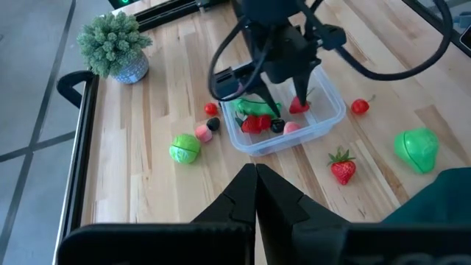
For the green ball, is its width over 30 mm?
yes
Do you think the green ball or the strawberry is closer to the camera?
the strawberry
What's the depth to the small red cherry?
375 mm
